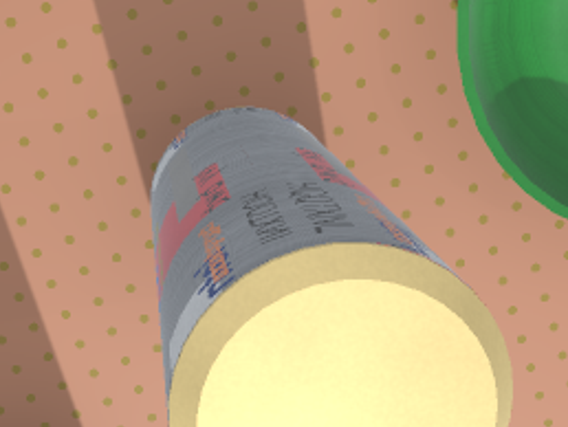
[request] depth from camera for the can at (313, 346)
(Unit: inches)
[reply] 5.2
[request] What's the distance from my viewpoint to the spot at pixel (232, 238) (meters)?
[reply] 0.149
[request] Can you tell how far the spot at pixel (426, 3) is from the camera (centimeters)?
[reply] 25.7
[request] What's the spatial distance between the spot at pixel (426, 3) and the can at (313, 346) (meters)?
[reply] 0.151
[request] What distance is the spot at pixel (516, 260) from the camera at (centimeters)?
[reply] 28.3
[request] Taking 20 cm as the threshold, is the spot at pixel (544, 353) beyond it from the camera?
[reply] yes
